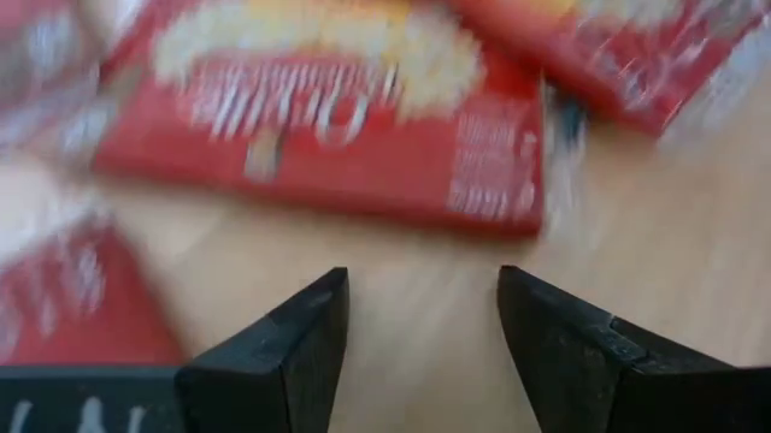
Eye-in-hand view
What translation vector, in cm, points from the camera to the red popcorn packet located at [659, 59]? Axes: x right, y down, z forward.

[8.8, -5.3, 12.6]

